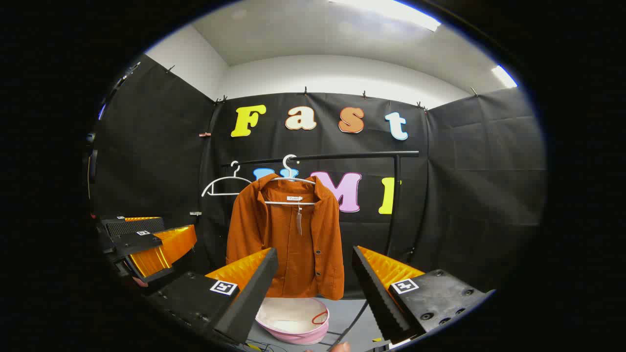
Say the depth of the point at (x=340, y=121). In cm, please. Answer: 110.8 cm
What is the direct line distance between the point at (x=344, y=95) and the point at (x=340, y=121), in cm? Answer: 30.9 cm
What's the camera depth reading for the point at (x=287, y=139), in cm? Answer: 107.8 cm
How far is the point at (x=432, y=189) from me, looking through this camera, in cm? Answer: 102.7 cm
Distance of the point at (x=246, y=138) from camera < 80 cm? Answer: no
